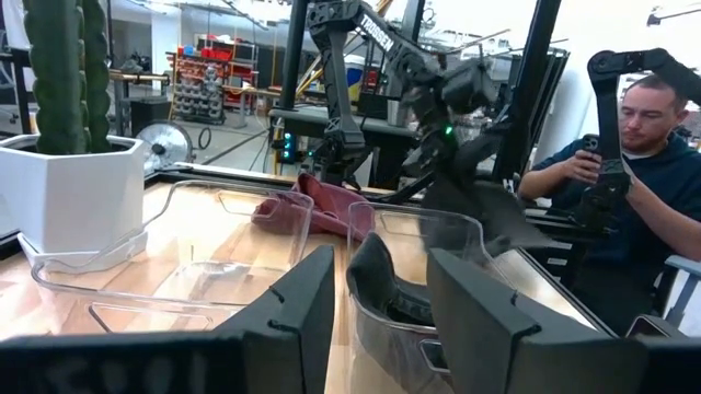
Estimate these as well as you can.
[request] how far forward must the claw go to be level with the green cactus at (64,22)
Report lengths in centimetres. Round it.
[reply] 30 centimetres
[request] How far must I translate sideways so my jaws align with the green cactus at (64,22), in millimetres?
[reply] left 304 millimetres
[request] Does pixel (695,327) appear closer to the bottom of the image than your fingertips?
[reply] yes
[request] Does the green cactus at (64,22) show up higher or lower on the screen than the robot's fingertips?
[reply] higher
